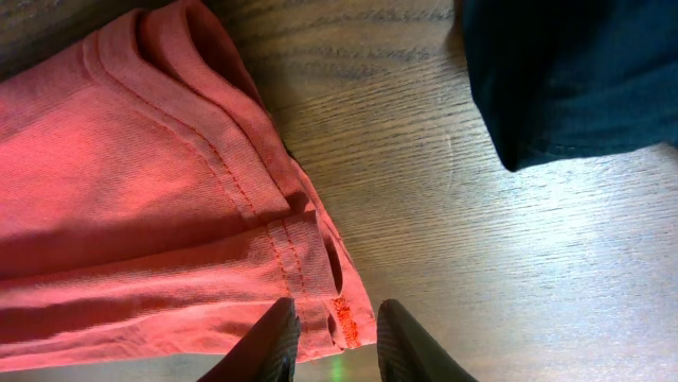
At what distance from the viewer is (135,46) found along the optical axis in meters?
0.082

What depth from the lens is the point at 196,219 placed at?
0.424 ft

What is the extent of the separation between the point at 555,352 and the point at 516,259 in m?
0.118

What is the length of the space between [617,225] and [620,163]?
0.036 meters

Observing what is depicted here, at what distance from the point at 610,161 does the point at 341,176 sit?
0.306ft

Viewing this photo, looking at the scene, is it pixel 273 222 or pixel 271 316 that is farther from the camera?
pixel 273 222

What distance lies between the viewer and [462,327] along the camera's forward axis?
0.208 metres

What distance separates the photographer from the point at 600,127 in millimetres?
75

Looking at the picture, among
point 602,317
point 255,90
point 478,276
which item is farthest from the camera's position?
point 602,317

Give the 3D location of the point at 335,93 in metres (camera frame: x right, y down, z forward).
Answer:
(0.000, -0.030, 0.106)

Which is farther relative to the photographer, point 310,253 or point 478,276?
point 478,276

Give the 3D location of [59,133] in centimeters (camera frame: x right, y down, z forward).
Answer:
(-8.6, -1.8, 10.7)

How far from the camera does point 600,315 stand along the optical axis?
0.618 feet

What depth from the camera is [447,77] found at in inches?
3.94

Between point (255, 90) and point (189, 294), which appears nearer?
point (255, 90)

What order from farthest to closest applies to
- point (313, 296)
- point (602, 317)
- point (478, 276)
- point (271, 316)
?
point (602, 317) > point (478, 276) > point (313, 296) > point (271, 316)

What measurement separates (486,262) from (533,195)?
0.045 metres

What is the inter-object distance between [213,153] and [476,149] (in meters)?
0.087

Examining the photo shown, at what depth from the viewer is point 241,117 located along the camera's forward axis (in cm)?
9.9

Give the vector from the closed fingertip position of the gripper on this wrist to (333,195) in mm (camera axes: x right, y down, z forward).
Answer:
(-1, -33, 42)

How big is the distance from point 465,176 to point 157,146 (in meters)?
0.106

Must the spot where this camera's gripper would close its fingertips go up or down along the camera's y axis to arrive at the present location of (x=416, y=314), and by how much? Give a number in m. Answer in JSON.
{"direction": "down", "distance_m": 0.038}

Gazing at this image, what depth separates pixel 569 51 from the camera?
68mm

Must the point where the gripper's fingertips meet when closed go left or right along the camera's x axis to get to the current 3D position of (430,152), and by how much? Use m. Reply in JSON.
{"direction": "right", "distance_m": 0.033}

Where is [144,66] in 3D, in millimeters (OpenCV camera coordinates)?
(-47, -30, 84)

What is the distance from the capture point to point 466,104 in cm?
10.6

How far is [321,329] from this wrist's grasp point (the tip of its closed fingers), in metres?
0.089
